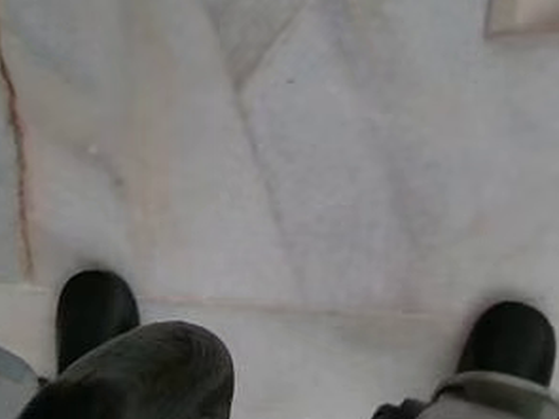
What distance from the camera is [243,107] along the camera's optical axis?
0.650m

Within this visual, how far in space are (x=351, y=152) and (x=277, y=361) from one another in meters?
0.185

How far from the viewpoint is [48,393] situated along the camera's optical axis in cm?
7.7

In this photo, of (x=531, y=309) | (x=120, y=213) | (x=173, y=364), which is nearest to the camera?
(x=173, y=364)

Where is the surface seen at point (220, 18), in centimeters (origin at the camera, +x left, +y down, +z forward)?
(4.7, -15.6, 65.6)

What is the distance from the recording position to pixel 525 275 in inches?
23.86

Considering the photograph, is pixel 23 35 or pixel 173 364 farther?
pixel 23 35

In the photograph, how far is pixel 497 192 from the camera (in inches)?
24.15

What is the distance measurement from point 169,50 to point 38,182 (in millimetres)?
158

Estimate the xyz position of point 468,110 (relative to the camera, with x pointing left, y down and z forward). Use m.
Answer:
(-0.155, -0.079, 0.620)

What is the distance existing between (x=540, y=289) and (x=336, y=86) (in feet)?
0.776

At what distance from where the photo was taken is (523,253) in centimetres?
60.7

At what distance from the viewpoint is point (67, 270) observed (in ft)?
2.177

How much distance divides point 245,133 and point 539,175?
0.244 m

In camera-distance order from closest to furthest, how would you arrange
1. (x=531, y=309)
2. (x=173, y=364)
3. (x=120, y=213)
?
(x=173, y=364)
(x=531, y=309)
(x=120, y=213)

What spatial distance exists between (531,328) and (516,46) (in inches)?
8.94

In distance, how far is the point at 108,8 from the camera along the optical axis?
670 millimetres

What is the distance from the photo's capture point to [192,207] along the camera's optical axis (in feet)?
2.138

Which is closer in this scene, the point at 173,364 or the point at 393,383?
the point at 173,364

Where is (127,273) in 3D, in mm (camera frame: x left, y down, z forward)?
(127, 57, 656)

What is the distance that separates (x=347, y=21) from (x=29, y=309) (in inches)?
14.29

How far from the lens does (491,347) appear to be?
0.577 metres
